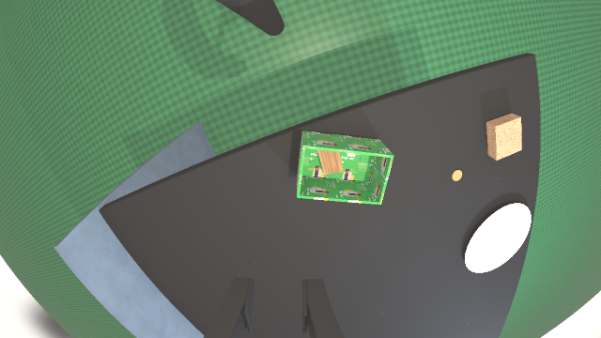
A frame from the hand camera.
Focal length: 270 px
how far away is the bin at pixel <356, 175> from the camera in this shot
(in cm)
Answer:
45.8 centimeters, roughly.
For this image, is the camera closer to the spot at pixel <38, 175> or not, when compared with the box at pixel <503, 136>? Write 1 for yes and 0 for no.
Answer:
0
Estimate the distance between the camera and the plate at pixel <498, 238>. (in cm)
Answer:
It's about 53.2 centimeters away.
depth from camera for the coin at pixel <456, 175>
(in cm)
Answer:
Around 46.1 centimeters.
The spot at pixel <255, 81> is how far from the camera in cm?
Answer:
It's 112.8 centimeters away.
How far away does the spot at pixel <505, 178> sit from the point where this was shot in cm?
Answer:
46.8 centimeters from the camera.
